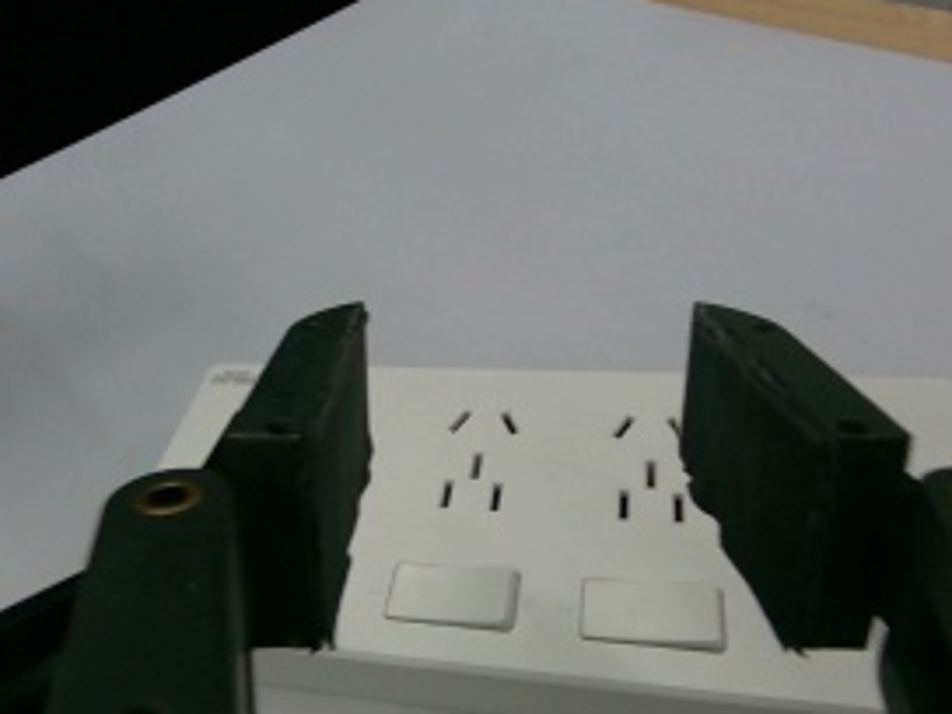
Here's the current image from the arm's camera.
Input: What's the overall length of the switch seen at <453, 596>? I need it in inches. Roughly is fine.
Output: Estimated 1 inch.
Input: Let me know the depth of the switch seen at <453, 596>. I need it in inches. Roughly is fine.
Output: About 7 inches.
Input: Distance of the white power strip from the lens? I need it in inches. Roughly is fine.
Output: Somewhere near 7 inches.
